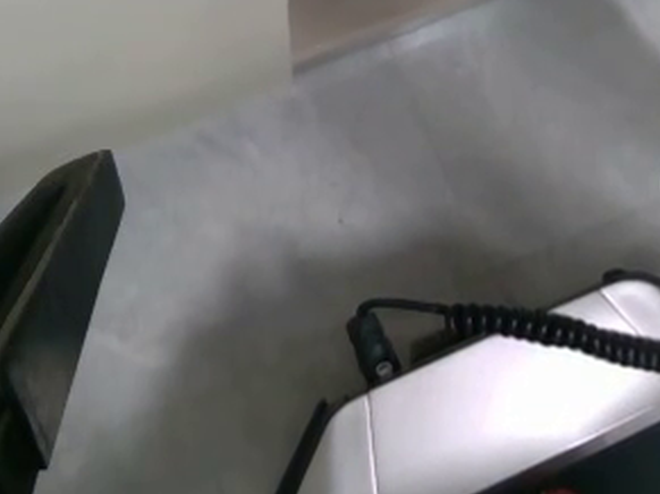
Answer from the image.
How long would a straight line from the surface at (645,363) to the grey floor at (459,148) be?
A: 125.5cm
B: 65.3cm
C: 34.0cm
=> C
Which lies at a shorter distance from the camera: the surface at (454,318) or the grey floor at (459,148)?
A: the surface at (454,318)
B: the grey floor at (459,148)
=> A
Which is nearer in depth, the surface at (513,458) or the surface at (248,316)?
A: the surface at (513,458)
B: the surface at (248,316)
=> A
At what distance from the camera does the surface at (393,329) appear?
A: 54.0cm
B: 113.6cm
=> A
How far away from the viewer does the surface at (615,211) sit?
A: 42.7cm
B: 76.5cm
=> B
